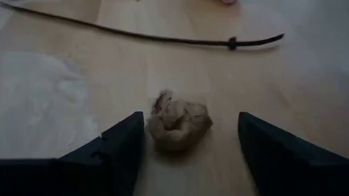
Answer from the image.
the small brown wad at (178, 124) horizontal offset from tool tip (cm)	0.7 left
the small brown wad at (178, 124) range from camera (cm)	9.2
